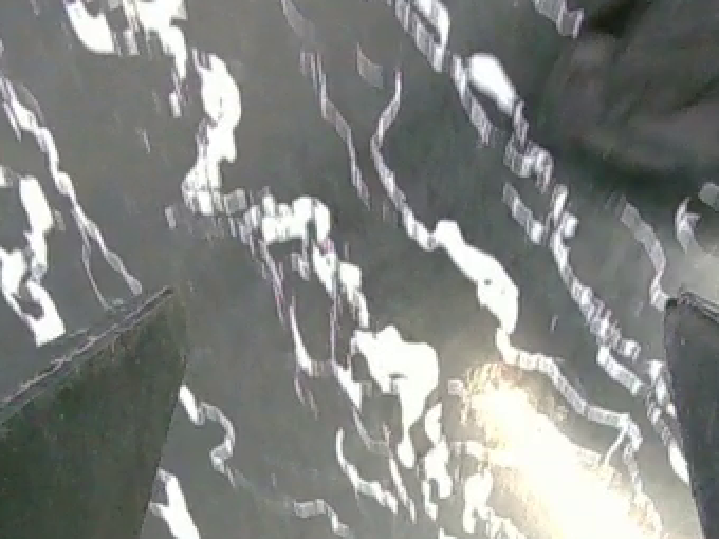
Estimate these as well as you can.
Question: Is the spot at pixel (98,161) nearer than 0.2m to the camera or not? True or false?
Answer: False

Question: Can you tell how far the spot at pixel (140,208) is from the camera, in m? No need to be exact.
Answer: About 0.40m

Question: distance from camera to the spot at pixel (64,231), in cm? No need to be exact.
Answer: About 41cm

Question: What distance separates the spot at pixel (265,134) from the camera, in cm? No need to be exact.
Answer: About 38cm

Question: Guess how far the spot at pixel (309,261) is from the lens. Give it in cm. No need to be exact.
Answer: About 38cm

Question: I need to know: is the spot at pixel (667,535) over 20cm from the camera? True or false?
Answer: True

